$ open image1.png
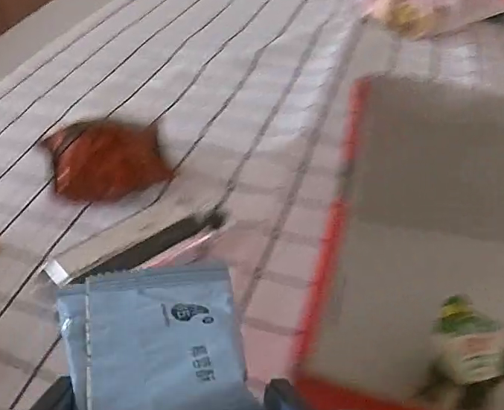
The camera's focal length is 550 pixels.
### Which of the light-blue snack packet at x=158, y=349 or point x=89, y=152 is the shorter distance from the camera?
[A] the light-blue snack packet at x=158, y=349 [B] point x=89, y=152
[A]

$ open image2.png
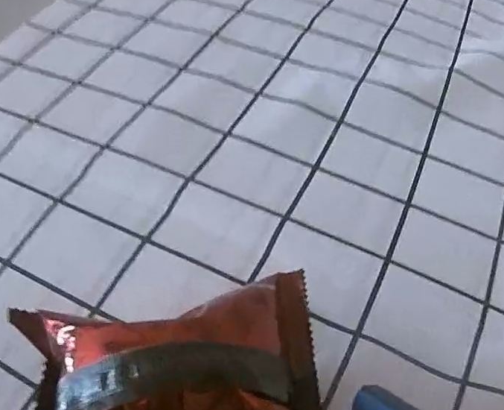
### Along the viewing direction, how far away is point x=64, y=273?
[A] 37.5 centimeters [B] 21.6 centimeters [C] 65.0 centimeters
[B]

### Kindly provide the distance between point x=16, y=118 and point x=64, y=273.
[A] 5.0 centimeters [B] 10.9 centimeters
[B]

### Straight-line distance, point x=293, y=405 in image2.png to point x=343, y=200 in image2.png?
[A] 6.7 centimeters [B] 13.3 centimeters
[B]

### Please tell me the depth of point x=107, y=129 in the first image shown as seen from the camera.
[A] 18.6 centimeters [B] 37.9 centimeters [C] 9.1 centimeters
[B]

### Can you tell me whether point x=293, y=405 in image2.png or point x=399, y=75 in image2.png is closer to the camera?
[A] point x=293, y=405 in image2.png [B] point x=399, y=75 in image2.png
[A]

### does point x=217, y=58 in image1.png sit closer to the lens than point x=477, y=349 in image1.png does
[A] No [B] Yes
[A]

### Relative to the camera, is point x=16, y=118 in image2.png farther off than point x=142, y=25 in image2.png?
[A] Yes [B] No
[B]

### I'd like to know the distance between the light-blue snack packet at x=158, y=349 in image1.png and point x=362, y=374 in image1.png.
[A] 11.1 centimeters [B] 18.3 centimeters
[B]

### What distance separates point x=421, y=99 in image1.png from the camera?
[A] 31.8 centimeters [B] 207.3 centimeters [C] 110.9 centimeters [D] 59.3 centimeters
[A]

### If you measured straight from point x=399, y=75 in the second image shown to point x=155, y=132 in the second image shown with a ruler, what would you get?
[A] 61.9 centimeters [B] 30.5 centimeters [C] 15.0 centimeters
[C]

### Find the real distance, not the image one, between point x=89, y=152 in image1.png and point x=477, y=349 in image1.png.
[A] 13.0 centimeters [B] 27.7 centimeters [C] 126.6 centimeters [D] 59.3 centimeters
[B]

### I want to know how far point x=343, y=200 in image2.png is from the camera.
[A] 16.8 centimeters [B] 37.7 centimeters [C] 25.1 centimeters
[C]

